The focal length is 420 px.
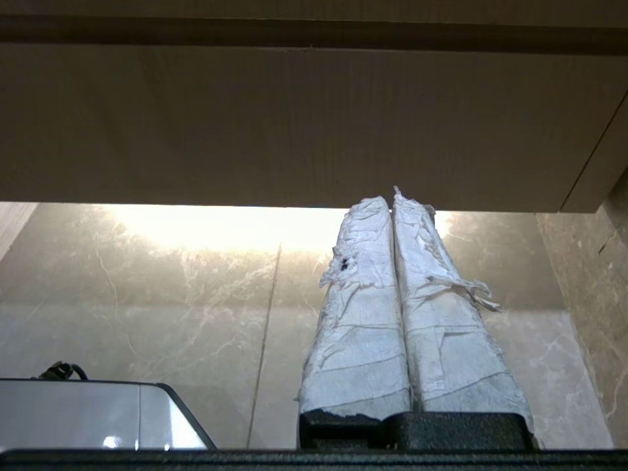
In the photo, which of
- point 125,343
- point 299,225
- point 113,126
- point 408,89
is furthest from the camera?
point 299,225

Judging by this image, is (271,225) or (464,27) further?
(271,225)

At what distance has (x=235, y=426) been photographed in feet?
2.307

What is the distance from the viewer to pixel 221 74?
52.9 centimetres

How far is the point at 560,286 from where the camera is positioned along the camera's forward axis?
32.09 inches

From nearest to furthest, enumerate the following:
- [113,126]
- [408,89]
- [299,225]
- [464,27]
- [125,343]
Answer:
1. [464,27]
2. [408,89]
3. [113,126]
4. [125,343]
5. [299,225]

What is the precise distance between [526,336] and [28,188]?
35.74 inches

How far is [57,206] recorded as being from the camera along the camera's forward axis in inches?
41.45

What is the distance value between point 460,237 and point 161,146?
25.11 inches

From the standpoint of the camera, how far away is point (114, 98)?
0.570 m

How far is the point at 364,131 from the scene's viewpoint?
1.894ft

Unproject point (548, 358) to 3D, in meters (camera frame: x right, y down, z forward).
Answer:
(0.432, 0.227, 0.730)

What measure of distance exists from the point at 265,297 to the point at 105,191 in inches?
13.45

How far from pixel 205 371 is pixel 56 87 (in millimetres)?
496

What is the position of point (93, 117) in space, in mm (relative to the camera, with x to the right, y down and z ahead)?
(-299, -161, 598)

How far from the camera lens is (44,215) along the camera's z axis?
1.037 meters

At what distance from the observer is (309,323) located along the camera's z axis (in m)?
0.812

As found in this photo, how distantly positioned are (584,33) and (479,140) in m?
0.174

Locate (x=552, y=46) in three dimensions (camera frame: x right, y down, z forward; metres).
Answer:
(0.279, -0.222, 0.463)

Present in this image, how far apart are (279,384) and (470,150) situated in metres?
0.503

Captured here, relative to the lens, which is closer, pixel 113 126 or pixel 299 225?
pixel 113 126

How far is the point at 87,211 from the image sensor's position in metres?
1.035

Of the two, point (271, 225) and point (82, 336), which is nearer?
point (82, 336)
